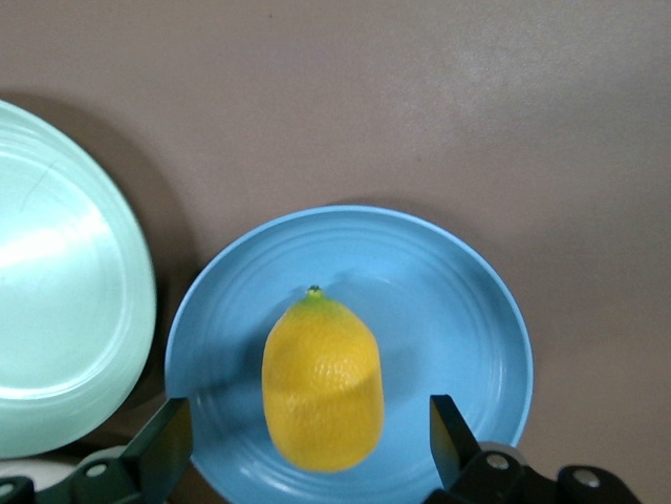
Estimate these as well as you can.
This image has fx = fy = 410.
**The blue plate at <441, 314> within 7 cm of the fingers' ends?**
No.

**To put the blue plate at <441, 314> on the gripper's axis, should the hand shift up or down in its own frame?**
Up.

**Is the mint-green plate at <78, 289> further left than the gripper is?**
Yes.

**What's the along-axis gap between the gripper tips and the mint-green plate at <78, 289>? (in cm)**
6.6 cm.

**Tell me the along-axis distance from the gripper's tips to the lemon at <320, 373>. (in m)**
0.014 m.

